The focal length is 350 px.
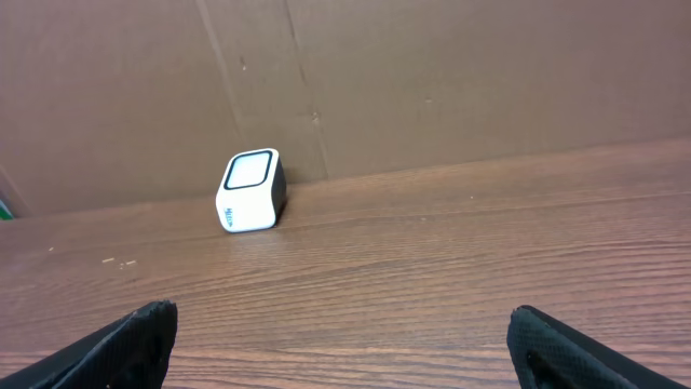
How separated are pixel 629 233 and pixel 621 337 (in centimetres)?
15.3

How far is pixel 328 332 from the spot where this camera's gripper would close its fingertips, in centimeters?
25.8

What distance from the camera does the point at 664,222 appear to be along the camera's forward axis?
37.7 cm

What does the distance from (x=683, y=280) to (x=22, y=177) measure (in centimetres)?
117.0

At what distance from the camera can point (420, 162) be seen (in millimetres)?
631

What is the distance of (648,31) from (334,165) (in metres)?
0.508

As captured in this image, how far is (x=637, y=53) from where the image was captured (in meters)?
0.500

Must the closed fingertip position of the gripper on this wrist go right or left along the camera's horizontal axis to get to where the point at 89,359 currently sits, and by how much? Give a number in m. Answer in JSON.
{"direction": "left", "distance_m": 0.047}

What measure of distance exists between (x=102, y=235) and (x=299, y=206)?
1.273 feet

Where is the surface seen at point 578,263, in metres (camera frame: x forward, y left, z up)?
(0.349, -0.237, -0.070)

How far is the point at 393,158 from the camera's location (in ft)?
2.088

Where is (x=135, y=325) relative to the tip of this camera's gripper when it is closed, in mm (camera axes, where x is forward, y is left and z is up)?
(-17, 46, 5)

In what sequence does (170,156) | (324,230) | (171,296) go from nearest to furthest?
(171,296)
(324,230)
(170,156)

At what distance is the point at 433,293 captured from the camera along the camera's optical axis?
35.1cm

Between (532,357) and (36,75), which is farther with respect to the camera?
(36,75)

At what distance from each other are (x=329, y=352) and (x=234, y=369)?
88 millimetres

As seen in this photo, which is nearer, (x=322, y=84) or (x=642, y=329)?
(x=642, y=329)

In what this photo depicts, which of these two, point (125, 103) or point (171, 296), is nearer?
point (171, 296)

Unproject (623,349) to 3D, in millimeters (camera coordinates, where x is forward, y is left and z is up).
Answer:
(261, -212, -118)

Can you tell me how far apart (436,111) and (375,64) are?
12.9 centimetres

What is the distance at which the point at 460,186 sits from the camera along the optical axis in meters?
0.541

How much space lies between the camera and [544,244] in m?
0.383

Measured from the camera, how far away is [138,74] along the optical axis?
0.642m

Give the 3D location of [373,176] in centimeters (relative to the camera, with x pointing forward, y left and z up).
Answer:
(64.2, -5.6, 3.0)

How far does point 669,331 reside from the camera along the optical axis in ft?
0.880

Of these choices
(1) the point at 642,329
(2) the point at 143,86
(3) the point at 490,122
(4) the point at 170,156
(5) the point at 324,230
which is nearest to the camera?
(1) the point at 642,329

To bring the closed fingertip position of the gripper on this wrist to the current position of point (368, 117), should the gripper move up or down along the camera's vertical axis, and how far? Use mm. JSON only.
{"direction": "up", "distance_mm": 166}
